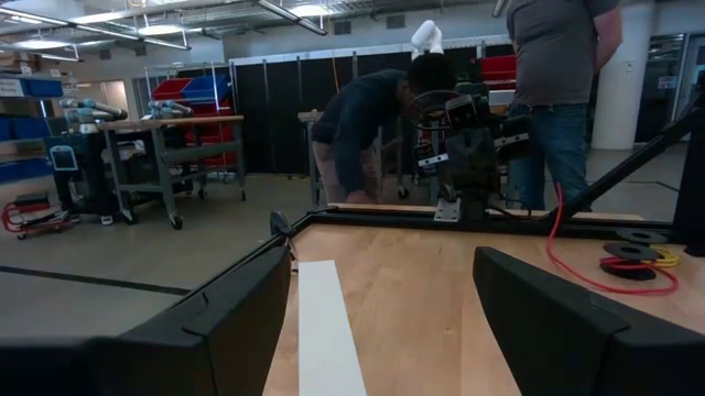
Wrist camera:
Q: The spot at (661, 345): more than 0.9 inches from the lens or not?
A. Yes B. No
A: A
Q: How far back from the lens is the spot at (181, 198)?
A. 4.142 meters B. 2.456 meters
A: A
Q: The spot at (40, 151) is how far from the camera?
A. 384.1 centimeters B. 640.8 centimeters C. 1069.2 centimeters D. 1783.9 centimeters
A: A
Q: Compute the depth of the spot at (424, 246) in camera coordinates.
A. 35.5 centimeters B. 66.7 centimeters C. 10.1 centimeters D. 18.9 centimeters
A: B
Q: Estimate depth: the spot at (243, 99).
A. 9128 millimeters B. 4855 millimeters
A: B
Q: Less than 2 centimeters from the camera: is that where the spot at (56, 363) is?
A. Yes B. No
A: B
